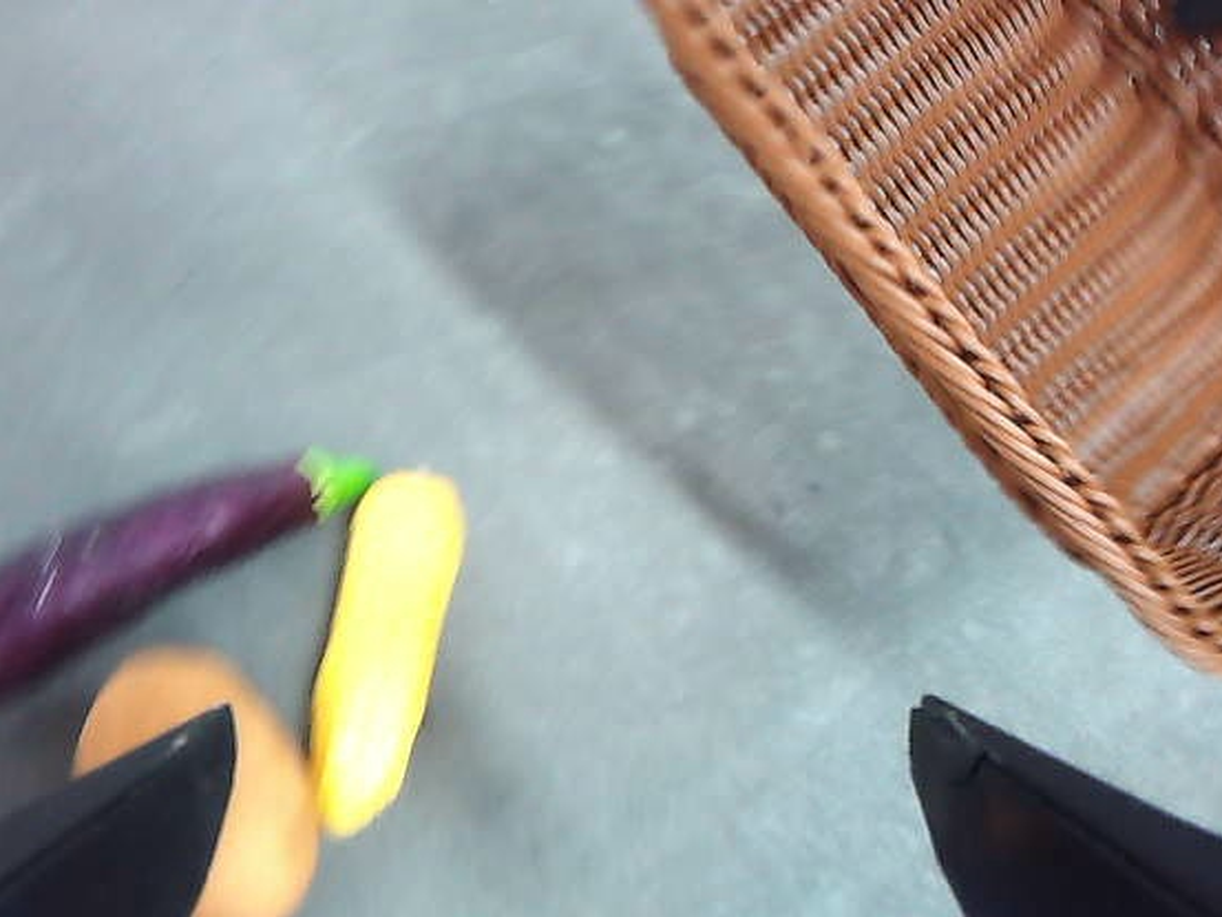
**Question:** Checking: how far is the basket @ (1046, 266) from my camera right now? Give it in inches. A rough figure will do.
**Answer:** About 14 inches.

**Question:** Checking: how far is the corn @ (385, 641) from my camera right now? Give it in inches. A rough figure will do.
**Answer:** About 14 inches.

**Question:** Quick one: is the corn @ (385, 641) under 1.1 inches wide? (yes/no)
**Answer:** No.

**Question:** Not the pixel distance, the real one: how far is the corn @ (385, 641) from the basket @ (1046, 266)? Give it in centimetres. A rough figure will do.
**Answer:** Just about 27 centimetres.

